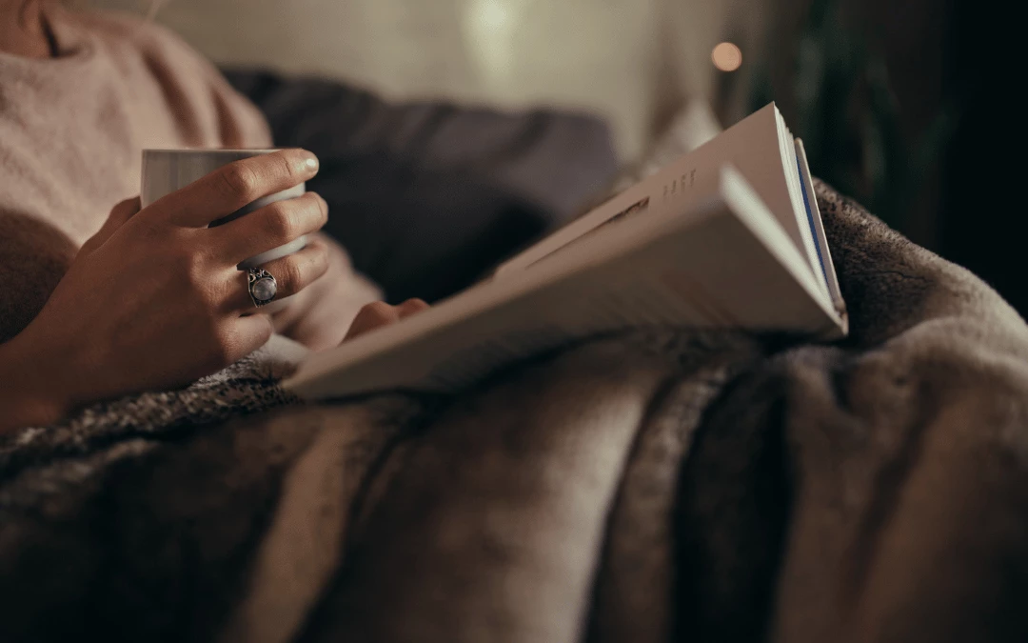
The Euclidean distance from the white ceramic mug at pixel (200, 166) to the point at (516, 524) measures 260 millimetres.
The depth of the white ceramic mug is 423 millimetres.
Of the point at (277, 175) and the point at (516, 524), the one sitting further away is the point at (277, 175).
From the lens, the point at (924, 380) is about 299 millimetres away.
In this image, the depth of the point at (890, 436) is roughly 291 millimetres.
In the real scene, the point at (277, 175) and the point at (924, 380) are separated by 310 millimetres, point to point.
